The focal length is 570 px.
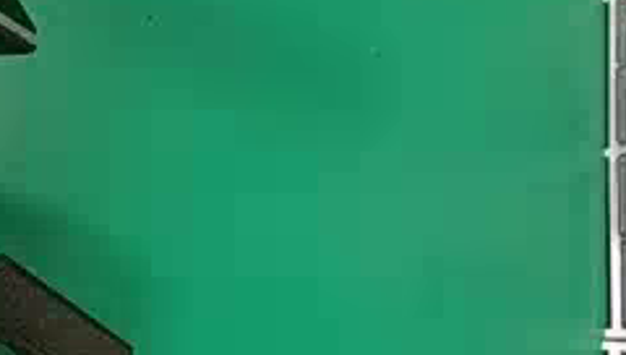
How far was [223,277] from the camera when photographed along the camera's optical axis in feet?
0.840

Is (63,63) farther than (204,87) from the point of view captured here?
No

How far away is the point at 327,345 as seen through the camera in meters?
0.287

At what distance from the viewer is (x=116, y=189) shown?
0.232 metres

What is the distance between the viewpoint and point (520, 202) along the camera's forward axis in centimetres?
42.0

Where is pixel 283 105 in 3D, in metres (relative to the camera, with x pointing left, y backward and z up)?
(0.016, -0.296, 0.037)

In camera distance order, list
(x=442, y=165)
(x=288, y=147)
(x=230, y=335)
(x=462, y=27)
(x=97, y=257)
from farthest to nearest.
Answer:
(x=462, y=27)
(x=442, y=165)
(x=288, y=147)
(x=230, y=335)
(x=97, y=257)

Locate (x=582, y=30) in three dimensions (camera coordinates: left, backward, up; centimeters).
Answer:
(-24.3, -52.8, 13.2)

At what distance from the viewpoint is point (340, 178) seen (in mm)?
313

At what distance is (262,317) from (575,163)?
334 millimetres

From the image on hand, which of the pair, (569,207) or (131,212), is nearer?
(131,212)

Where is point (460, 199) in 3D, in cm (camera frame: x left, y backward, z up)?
(-9.7, -37.7, -1.5)

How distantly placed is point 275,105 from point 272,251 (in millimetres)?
75

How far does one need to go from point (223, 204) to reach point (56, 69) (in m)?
0.091

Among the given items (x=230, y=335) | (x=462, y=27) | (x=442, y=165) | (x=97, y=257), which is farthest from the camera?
(x=462, y=27)

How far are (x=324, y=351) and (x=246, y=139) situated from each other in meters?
0.115

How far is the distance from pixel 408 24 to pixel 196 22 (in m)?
0.156

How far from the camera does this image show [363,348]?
0.302 meters

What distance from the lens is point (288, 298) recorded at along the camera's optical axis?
0.277 meters

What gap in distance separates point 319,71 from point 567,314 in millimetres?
281

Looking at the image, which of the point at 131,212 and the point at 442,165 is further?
the point at 442,165

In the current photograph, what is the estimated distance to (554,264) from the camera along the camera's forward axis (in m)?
0.435

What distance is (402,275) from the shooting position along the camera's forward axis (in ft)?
1.084
